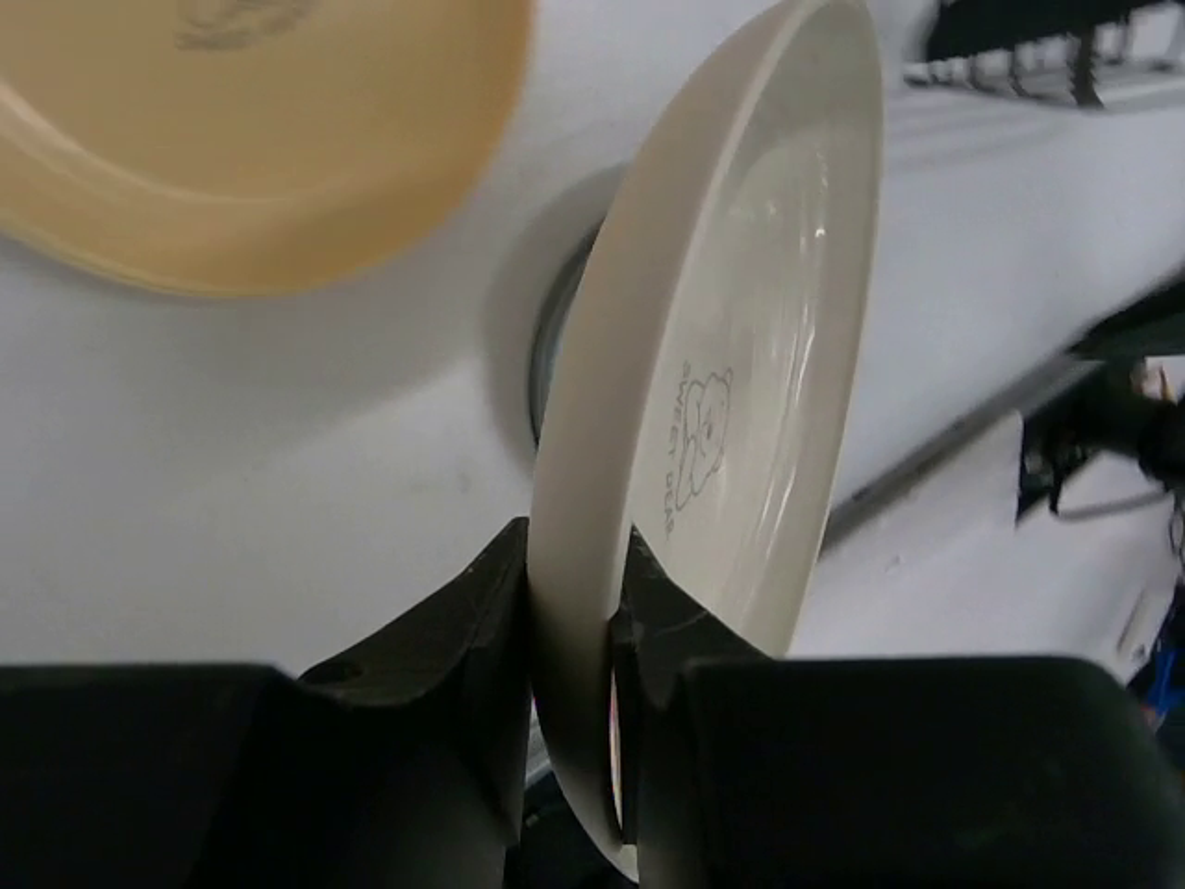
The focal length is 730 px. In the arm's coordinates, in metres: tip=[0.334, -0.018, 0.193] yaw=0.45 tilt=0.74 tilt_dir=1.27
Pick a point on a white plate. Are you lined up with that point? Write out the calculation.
White plate: pixel (697, 402)
Where the gripper would land if it went straight down: (348, 359)
Error right in the image: about 0.043 m
Error up in the image: about 0.017 m (measured in the arm's xy plane; from this camera angle, the point appears below the landing spot)
Image right, in the arm's axes = (cos(yaw), sin(yaw)) = (cos(0.45), sin(0.45)) = (0.900, 0.435)
Image up, in the arm's axes = (-sin(yaw), cos(yaw)) = (-0.435, 0.900)
Move = error right * image right + error up * image up = 0.043 * (0.900, 0.435) + 0.017 * (-0.435, 0.900) = (0.031, 0.034) m
New position = tip + move = (0.334, -0.018) + (0.031, 0.034) = (0.365, 0.016) m
Distance to move = sqrt(0.031^2 + 0.034^2) = 0.046 m
Lined up (within 0.02 m)? 0.046 >= 0.02, so no
